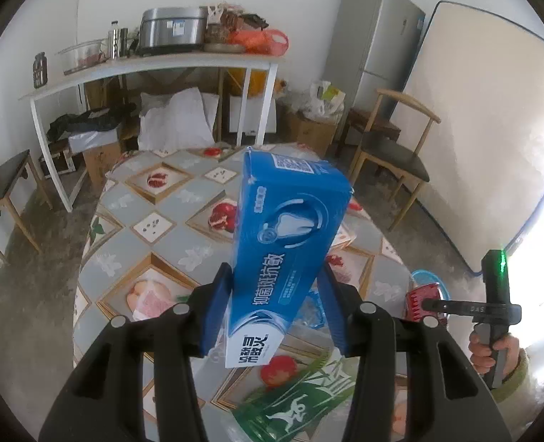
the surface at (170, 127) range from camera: 1.1 metres
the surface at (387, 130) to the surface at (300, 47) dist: 1.2 metres
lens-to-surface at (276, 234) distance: 0.1 metres
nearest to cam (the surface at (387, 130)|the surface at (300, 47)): the surface at (387, 130)
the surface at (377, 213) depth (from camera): 1.3 metres
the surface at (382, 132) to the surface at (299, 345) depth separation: 1.0 metres
